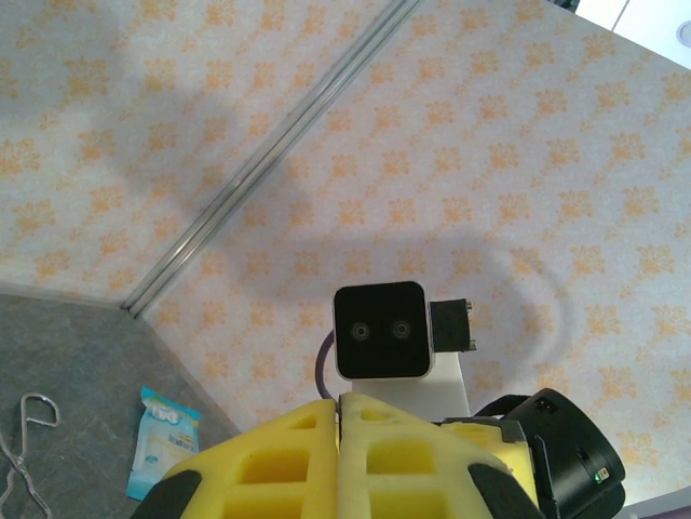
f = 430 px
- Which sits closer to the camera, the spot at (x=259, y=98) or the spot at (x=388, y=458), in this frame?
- the spot at (x=388, y=458)
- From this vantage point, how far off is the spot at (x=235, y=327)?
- 0.777 m
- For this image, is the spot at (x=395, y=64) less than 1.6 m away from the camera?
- yes
